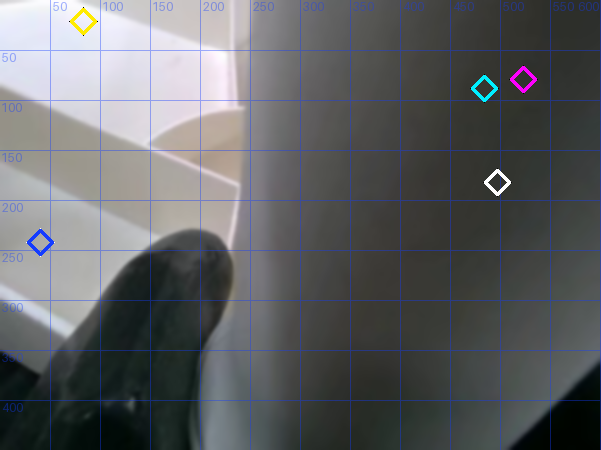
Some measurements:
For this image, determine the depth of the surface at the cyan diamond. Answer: 47 millimeters or so.
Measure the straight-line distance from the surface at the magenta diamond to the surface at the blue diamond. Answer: roughly 149 millimeters
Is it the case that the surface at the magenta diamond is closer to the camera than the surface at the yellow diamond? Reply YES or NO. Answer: YES
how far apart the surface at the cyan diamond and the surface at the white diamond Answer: About 10 millimeters, straight-line.
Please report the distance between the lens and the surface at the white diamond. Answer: Somewhere near 51 millimeters.
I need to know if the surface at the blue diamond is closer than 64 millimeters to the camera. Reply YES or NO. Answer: NO
